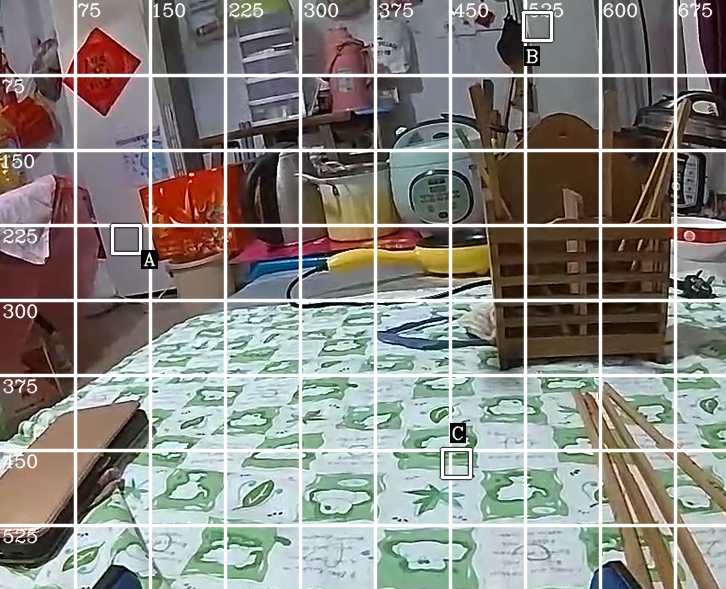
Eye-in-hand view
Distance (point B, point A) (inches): 85.1
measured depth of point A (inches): 103.3
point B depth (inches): 83.5
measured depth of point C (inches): 11.7
